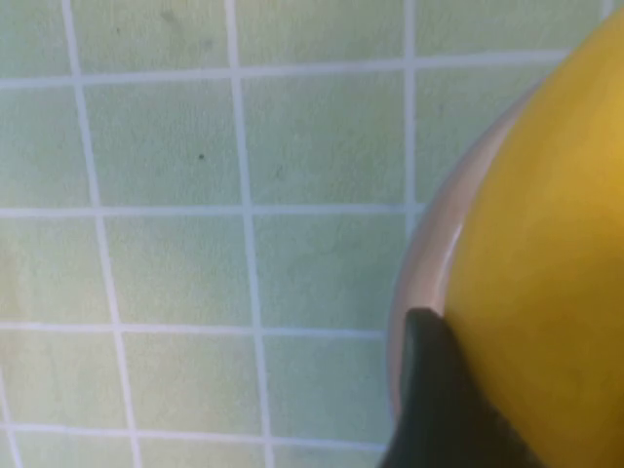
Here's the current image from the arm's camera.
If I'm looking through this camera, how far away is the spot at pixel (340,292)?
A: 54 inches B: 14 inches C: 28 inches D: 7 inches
D

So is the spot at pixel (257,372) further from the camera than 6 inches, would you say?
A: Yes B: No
A

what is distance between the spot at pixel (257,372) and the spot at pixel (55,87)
4 inches

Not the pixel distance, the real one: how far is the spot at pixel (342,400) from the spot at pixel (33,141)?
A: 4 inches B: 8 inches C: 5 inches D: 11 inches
C

